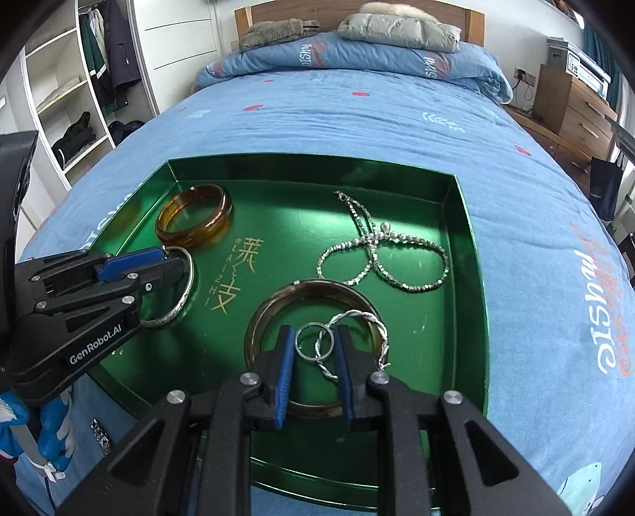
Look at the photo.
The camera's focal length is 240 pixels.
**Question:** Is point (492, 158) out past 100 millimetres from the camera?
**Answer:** yes

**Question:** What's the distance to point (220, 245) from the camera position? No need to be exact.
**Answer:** 177 millimetres

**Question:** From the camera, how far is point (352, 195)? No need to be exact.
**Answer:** 198 millimetres

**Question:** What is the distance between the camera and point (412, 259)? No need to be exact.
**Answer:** 158 millimetres

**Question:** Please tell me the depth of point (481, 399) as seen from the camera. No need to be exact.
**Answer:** 75 millimetres

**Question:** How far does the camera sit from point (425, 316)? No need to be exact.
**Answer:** 133 millimetres

